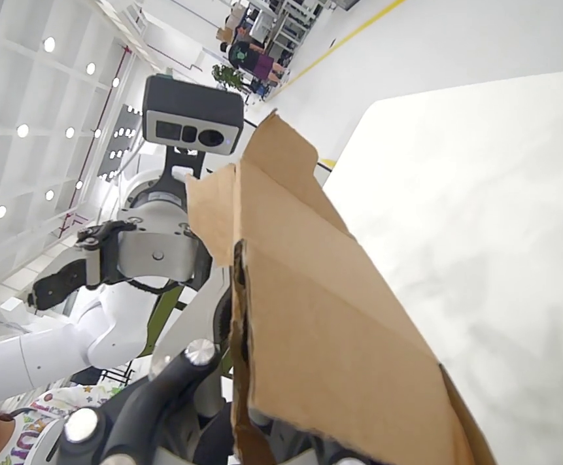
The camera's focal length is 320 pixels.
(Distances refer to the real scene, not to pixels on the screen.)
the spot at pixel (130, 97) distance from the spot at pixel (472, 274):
797.3 cm.
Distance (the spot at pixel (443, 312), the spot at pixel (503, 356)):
6.4 cm.
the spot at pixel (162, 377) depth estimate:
7.3 cm.
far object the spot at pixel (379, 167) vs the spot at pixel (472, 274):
The spot at pixel (379, 167).
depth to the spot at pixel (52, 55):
490.6 cm.
